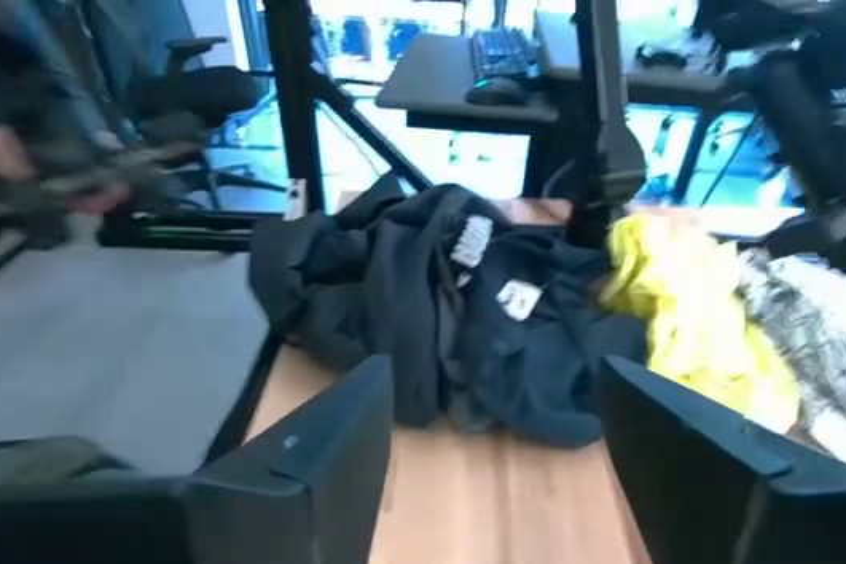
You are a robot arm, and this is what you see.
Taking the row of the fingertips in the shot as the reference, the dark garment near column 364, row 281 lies above it.
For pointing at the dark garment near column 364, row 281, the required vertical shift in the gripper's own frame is down.
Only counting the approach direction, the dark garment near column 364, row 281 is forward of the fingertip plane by 0.375 metres.
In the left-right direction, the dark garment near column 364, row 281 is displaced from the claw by 0.098 metres to the left.
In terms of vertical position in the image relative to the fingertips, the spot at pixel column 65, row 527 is further down.
